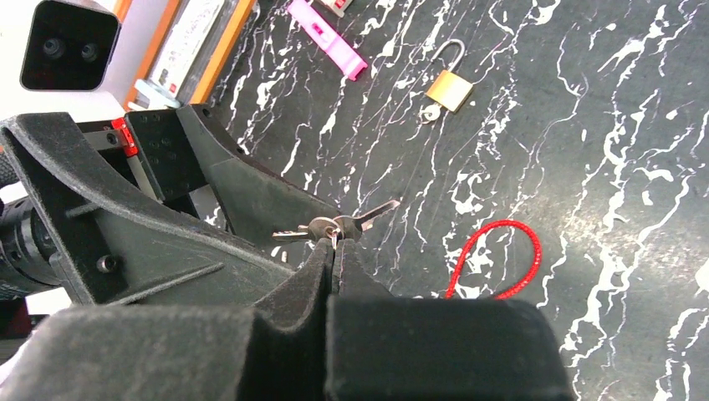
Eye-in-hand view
Tell which is farther away: the brass padlock at (x=450, y=88) or the point at (x=589, y=178).
Answer: The brass padlock at (x=450, y=88) is farther.
Are the camera and the keys at (x=334, y=225) less than 100 mm apart?
Answer: nope
Which is at a greater distance from the camera, the point at (x=94, y=282) or the point at (x=336, y=98)?
Answer: It's the point at (x=336, y=98).
Camera-to-point at (x=122, y=297) range?
Answer: Roughly 146 mm from the viewpoint.
does the camera sit more than 70 mm from the point at (x=299, y=275)
Answer: yep
How much distance separates the camera from the point at (x=403, y=156)?
Answer: 389 mm or so.
